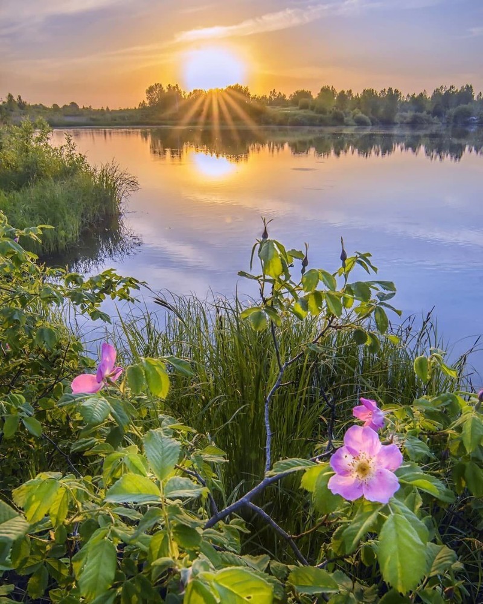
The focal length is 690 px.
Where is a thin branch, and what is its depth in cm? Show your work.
Position in the image: (279, 531)
Opposite edges: (250, 501), (308, 565)
Span in pixels = sqrt((308 - 250)**2 + (565 - 501)**2) = 86 px
Actual span ~ 7.1 cm
Distance = focal length * actual span / span in pixels = 690 * 7.1 / 86 = 57.0 cm
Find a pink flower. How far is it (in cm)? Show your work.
Position in the image: (364, 467)
Opposite edges: (356, 426), (372, 501)
Span in pixels = sqrt((372 - 356)**2 + (501 - 426)**2) = 77 px
Actual span ~ 5.2 cm
Distance = focal length * actual span / span in pixels = 690 * 5.2 / 77 = 46.6 cm
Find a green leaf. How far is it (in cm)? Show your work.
Position in the image: (401, 554)
Opposite edges: (394, 514), (407, 591)
Span in pixels = sqrt((407 - 394)**2 + (591 - 514)**2) = 78 px
Actual span ~ 4.7 cm
Distance = focal length * actual span / span in pixels = 690 * 4.7 / 78 = 41.6 cm
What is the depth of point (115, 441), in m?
0.580
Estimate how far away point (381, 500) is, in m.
0.448
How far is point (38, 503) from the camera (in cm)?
47.4
